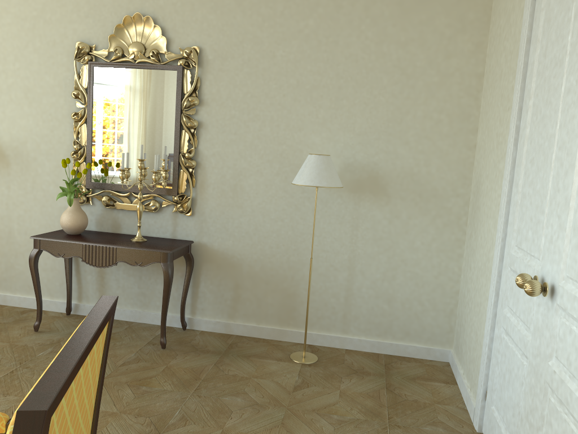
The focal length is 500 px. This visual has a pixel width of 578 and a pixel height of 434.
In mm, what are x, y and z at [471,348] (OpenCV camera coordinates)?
(1216, 880, 3343)

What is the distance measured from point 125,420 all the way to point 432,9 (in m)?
3.44

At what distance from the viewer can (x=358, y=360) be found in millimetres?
3868

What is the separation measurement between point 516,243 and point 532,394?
772 mm

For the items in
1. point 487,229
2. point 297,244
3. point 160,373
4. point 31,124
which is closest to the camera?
point 487,229

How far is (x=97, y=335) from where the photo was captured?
4.03 feet

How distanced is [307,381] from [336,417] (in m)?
0.48

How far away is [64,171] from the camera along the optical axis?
14.2 feet

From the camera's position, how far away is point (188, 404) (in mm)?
3024

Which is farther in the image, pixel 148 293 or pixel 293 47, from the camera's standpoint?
pixel 148 293

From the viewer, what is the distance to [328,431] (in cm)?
284

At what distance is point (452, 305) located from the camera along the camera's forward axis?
3.92m

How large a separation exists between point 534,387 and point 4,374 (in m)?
3.10

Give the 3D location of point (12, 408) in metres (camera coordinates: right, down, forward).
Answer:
(-1.57, 1.08, 2.84)

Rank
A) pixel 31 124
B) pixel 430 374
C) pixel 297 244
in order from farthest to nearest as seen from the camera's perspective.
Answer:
pixel 31 124
pixel 297 244
pixel 430 374

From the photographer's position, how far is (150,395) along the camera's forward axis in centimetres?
310

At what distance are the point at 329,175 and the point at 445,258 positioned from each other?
45.8 inches

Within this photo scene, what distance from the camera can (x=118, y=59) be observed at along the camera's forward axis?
409 cm

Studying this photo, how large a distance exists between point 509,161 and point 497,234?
42 cm

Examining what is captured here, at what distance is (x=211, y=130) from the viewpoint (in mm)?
4076

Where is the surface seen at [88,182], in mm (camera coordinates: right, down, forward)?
(-1694, -289, 4239)

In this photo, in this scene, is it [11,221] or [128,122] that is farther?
[11,221]

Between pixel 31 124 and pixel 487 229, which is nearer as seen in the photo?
pixel 487 229
